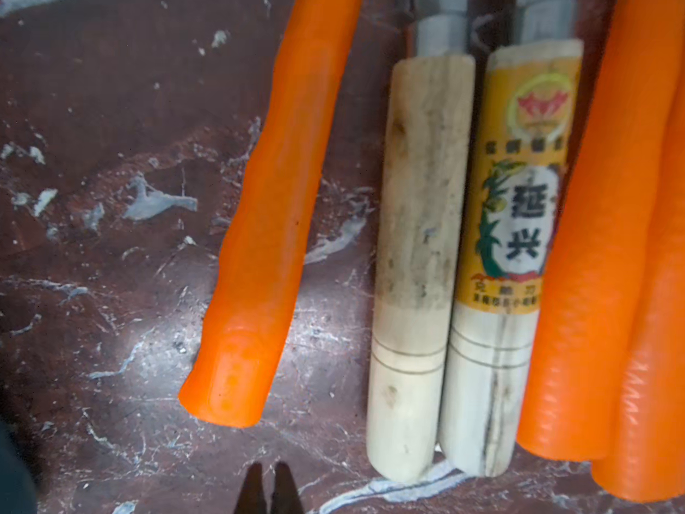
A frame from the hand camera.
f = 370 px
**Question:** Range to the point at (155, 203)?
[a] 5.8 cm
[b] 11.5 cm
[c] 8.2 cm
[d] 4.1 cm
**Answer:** b

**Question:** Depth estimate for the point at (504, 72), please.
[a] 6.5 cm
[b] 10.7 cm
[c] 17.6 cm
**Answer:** b

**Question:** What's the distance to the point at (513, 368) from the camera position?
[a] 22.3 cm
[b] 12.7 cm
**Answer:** b

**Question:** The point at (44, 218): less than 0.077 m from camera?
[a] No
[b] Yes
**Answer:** a

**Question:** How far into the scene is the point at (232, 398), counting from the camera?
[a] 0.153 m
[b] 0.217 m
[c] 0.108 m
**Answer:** c

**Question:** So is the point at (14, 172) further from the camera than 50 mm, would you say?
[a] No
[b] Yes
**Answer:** b

